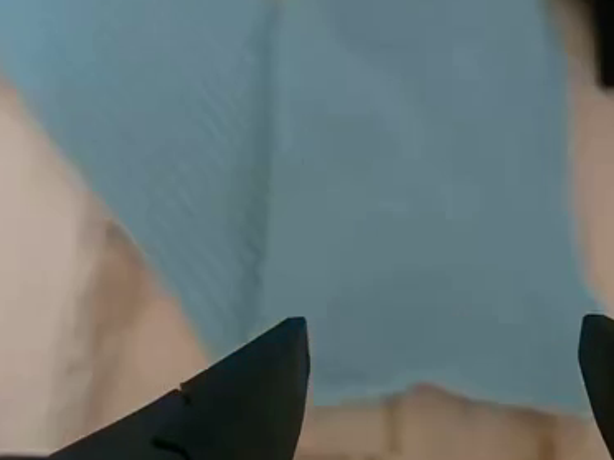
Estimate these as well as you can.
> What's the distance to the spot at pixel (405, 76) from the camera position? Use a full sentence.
Relative to the camera, the spot at pixel (405, 76) sits at a depth of 16.0 centimetres.
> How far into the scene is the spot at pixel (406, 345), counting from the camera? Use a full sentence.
The spot at pixel (406, 345) lies at roughly 14.5 centimetres from the camera.
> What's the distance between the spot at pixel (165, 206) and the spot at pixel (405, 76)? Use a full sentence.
distance from the spot at pixel (165, 206) to the spot at pixel (405, 76) is roughly 7.9 centimetres
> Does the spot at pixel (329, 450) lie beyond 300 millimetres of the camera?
no
